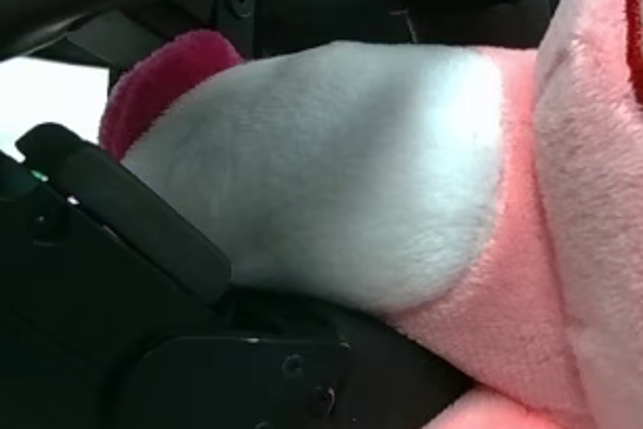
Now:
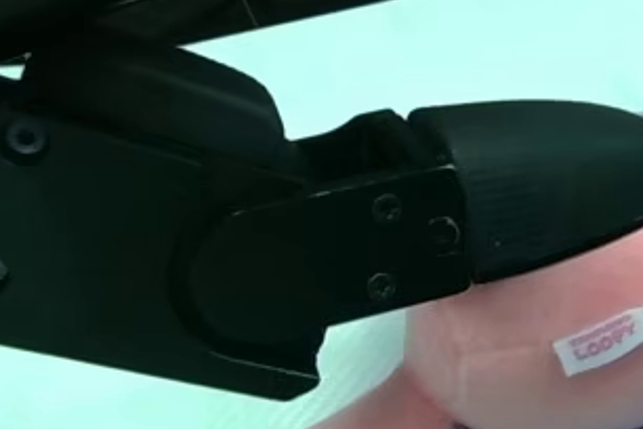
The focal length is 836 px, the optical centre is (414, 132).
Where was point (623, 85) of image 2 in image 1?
hidden
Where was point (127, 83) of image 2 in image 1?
on the gripper
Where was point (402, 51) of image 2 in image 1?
hidden
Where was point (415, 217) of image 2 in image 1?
moved
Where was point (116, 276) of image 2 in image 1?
on the gripper
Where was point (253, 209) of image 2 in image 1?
on the gripper
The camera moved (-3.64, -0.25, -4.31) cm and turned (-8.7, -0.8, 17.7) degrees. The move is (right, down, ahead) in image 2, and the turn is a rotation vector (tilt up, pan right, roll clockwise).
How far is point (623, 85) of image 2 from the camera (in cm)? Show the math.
Same point in image 1: hidden, so can't triangulate
Depth by eye ≈ 43.3 cm
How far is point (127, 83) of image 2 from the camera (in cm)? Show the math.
Same point in image 1: it moves with the camera, so can't triangulate
Depth by eye ≈ 9.8 cm
